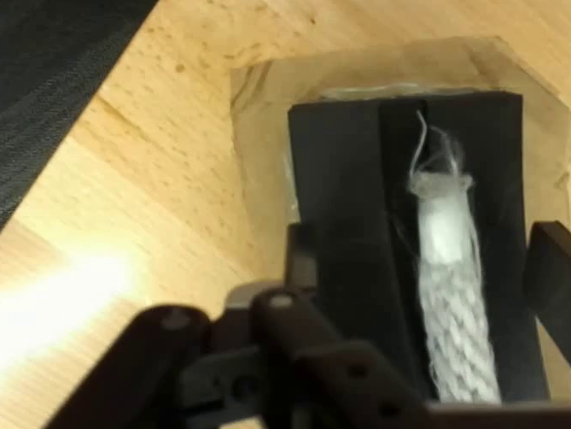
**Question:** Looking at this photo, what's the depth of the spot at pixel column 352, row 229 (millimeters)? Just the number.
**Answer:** 177

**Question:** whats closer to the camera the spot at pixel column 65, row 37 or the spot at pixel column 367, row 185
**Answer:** spot at pixel column 367, row 185

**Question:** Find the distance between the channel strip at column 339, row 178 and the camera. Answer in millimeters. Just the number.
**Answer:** 174

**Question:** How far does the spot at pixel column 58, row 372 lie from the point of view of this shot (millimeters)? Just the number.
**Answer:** 274

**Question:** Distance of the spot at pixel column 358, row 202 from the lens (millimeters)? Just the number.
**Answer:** 175

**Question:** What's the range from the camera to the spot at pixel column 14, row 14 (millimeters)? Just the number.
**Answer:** 1096

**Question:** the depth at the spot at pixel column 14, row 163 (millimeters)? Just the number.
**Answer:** 1163

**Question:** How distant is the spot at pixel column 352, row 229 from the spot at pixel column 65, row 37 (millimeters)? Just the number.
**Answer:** 1043

